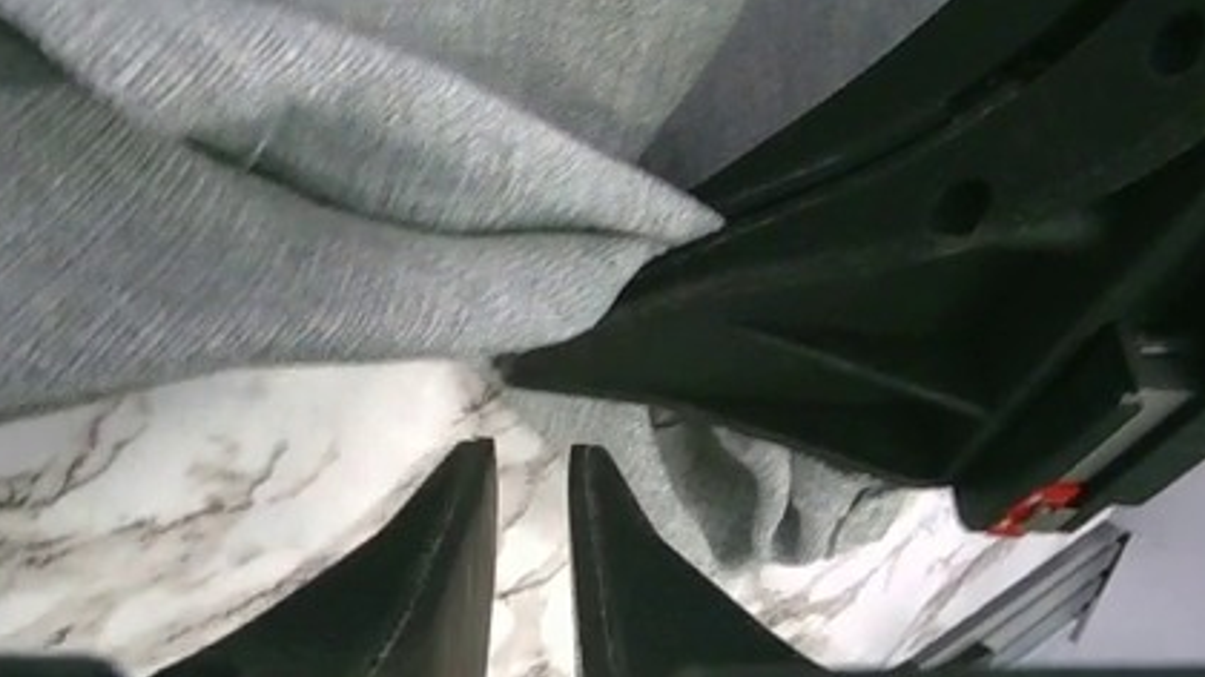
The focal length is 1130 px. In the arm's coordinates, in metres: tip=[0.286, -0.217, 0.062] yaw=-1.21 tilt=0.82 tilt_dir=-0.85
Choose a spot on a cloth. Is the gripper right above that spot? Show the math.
Cloth: pixel (76, 139)
Where the gripper would land: (324, 325)
Offset right in the picture ≈ -0.034 m
Offset up in the picture ≈ 0.049 m
Picture right, in the arm's axes = (cos(yaw), sin(yaw)) = (cos(-1.21), sin(-1.21)) = (0.353, -0.936)
Picture up, in the arm's axes = (-sin(yaw), cos(yaw)) = (0.936, 0.353)
Move = offset right × picture right + offset up × picture up = -0.034 × (0.353, -0.936) + 0.049 × (0.936, 0.353) = (0.034, 0.049) m
New position = tip + move = (0.286, -0.217) + (0.034, 0.049) = (0.320, -0.168) m
Distance to move = √(0.034² + 0.049²) = 0.060 m
Lined up (within 0.02 m)? 0.060 ≥ 0.02, so no
